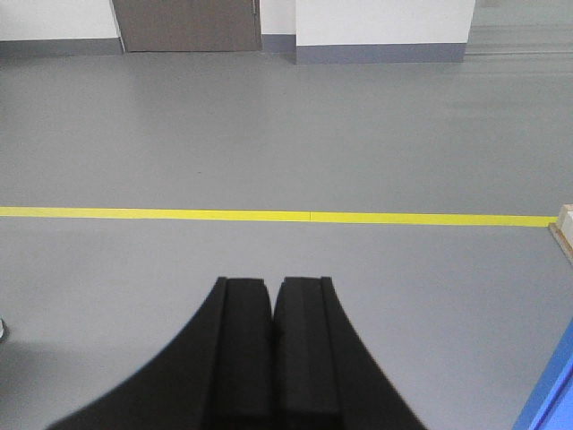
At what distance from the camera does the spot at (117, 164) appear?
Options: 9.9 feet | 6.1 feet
6.1 feet

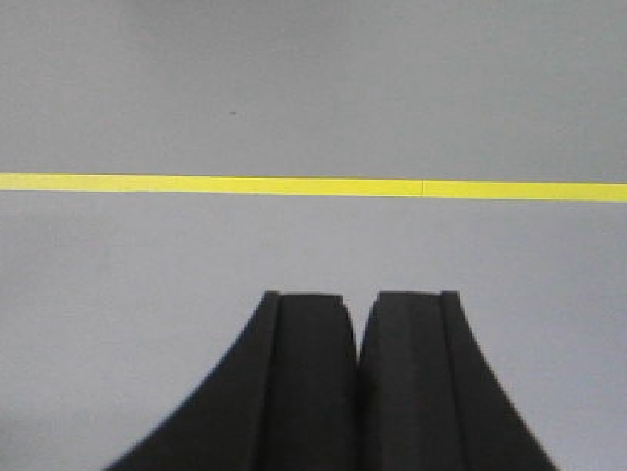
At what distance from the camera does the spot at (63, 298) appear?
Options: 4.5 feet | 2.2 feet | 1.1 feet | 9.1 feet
4.5 feet

